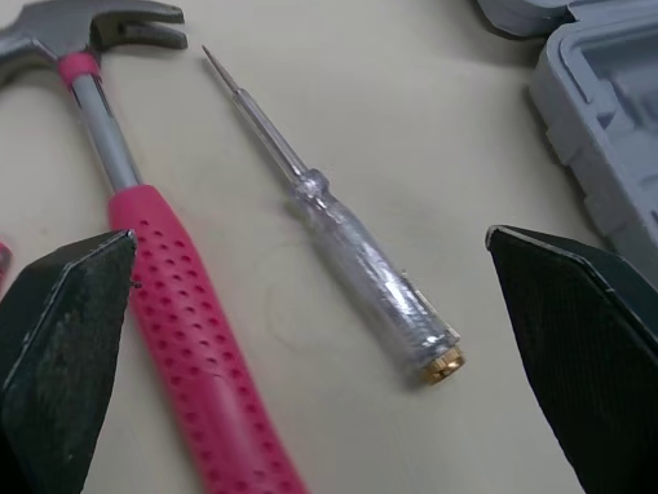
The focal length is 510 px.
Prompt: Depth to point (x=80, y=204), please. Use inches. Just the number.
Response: 6.2

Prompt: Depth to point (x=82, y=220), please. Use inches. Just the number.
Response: 6.1

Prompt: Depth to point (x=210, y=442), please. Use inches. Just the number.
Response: 4.9

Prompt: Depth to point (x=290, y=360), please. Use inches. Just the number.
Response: 5.7

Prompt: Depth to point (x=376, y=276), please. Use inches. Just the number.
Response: 6.1

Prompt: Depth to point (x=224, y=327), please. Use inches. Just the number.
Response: 5.5

